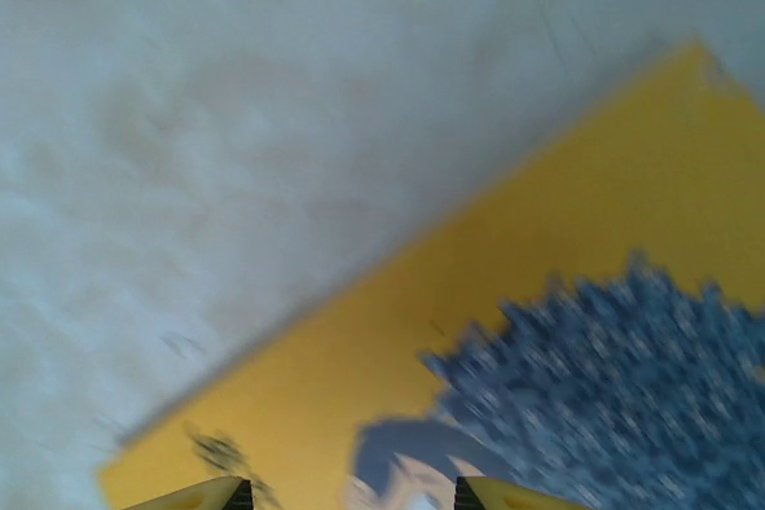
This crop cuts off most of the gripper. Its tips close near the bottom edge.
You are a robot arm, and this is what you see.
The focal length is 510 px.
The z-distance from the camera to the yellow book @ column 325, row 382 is 5.7 inches.
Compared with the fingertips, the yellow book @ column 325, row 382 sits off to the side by 0.3 inches to the left.
